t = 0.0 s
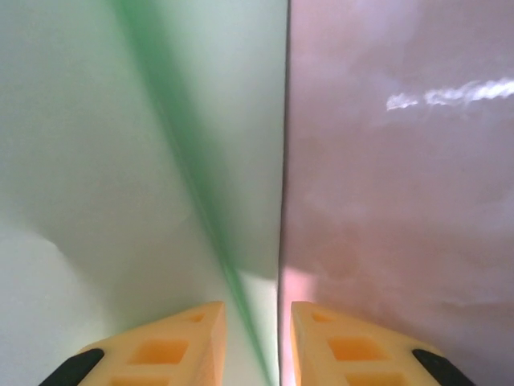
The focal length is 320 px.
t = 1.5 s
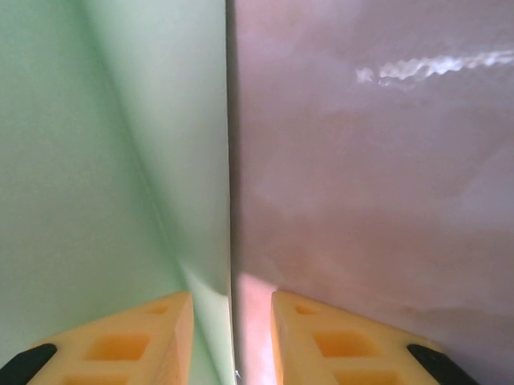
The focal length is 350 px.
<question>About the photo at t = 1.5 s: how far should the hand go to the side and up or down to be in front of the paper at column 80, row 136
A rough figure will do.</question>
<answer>left 33 millimetres; up 47 millimetres</answer>
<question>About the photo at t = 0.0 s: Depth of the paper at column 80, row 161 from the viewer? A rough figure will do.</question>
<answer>66 millimetres</answer>
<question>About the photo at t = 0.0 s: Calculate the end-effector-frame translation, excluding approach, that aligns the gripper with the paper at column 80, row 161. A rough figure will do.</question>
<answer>left 38 millimetres; up 50 millimetres</answer>
